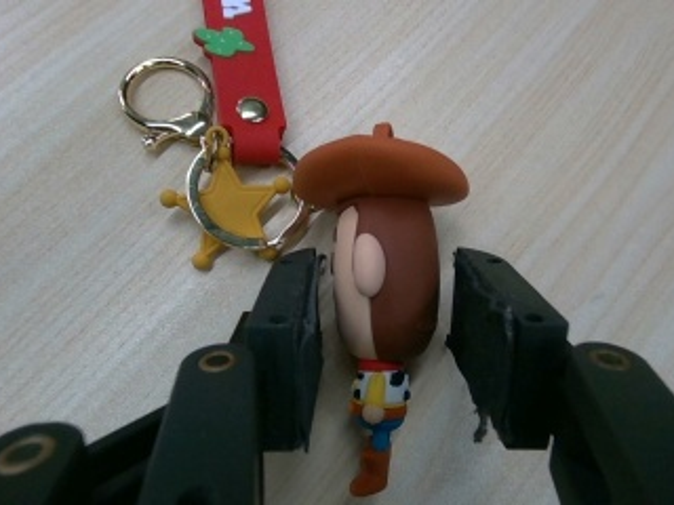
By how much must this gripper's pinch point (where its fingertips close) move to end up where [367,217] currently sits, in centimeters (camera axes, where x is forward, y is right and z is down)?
(-3.0, -0.8, -1.4)

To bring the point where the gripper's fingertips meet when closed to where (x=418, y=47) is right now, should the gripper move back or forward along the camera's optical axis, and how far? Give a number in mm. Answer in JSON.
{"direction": "forward", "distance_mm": 19}

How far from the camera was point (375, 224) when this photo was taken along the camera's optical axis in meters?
0.08

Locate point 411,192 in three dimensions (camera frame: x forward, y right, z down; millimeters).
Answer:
(85, 14, -11)

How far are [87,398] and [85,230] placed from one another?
0.131 ft

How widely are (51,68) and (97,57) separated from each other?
0.01 metres

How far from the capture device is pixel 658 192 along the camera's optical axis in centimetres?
12.8

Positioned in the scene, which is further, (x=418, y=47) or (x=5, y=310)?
(x=418, y=47)

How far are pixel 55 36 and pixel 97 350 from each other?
0.281 ft

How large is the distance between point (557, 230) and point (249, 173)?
0.08 m

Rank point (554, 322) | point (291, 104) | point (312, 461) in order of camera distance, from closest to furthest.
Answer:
point (554, 322)
point (312, 461)
point (291, 104)

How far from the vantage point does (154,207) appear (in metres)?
0.12

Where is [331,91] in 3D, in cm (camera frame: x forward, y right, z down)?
(12.7, -0.1, -4.5)

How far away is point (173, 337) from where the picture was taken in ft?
0.36

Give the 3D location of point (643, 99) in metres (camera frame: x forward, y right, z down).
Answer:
(0.134, 0.093, -0.046)

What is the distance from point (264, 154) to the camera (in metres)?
0.11

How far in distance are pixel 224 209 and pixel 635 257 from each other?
11.0cm

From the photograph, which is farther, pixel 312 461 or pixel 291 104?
pixel 291 104

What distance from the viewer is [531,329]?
0.07 m

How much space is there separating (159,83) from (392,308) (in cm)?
8.9

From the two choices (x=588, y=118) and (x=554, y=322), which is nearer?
(x=554, y=322)

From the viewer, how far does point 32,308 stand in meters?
0.11

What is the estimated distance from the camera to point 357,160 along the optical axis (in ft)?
0.28

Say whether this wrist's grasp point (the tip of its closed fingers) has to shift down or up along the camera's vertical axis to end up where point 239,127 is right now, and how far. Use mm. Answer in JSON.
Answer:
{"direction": "up", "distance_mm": 38}

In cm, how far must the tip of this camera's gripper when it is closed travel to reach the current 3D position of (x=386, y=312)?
2.8

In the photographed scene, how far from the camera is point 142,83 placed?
123 mm

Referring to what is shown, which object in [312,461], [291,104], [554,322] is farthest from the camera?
[291,104]
